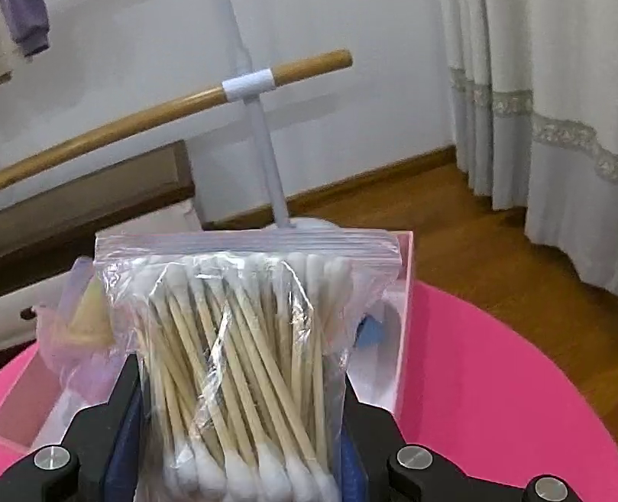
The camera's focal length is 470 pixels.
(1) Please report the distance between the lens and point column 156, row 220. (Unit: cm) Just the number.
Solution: 126
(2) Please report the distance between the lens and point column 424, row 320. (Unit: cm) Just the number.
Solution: 36
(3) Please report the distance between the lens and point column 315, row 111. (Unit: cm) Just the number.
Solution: 164
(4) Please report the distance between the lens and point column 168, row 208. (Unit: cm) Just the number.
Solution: 125
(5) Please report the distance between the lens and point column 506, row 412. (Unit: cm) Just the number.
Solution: 28
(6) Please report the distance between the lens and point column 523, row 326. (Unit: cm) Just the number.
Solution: 121
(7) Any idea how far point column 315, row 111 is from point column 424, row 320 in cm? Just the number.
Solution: 139
